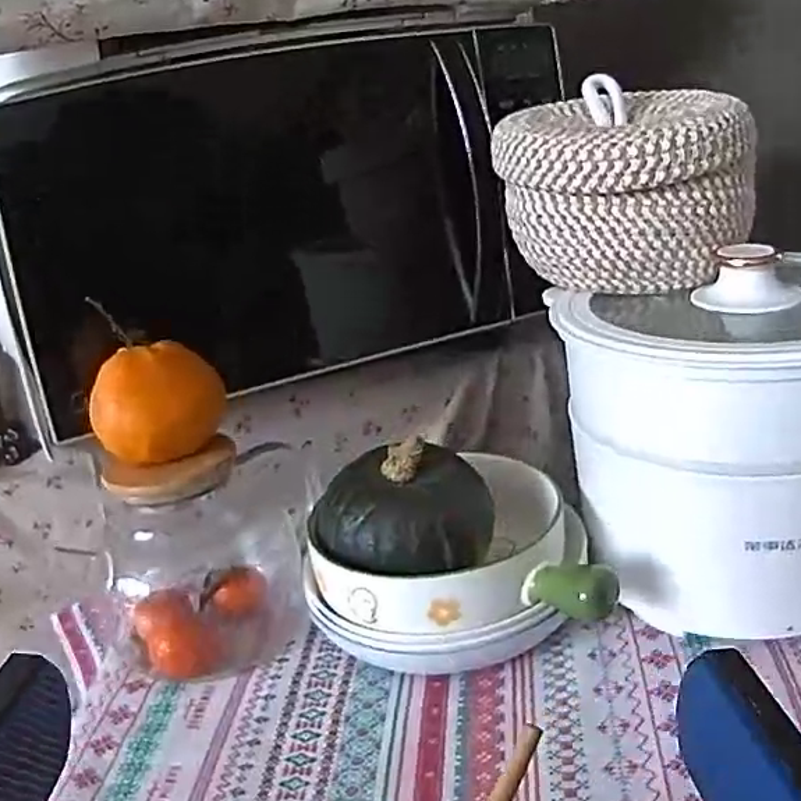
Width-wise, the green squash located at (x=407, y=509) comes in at 10 cm.
